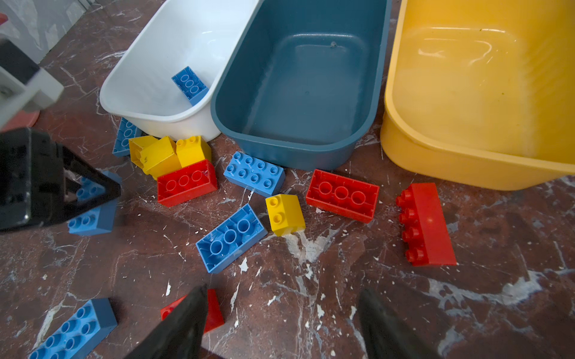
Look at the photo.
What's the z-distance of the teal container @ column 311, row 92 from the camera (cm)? The camera is 27.8 cm from the teal container @ column 311, row 92.
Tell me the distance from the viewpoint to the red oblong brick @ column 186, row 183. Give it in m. The camera is 0.232 m from the red oblong brick @ column 186, row 183.
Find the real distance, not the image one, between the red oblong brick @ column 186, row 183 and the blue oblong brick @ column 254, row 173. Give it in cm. It comes to 7.9 cm.
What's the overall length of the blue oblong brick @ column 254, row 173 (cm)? I'd say 6.7 cm.
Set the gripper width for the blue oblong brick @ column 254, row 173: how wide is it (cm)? Around 3.4 cm, I'd say.
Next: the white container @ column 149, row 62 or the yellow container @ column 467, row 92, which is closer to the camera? The yellow container is closest.
